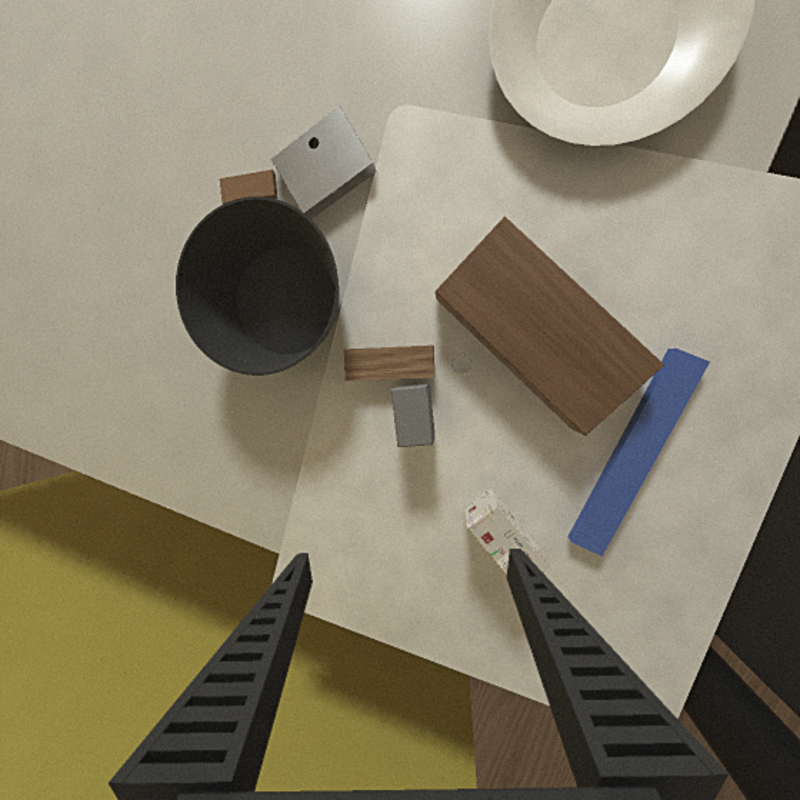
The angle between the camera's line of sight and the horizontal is 81°.
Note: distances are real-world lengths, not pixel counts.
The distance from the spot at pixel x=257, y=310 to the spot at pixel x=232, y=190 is 12.0 cm.
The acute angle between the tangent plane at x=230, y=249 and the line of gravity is 19°.
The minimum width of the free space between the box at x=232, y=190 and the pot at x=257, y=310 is 4.4 cm.
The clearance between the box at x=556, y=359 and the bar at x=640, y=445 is 1.4 cm.
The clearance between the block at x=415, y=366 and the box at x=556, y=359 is 3.3 cm.
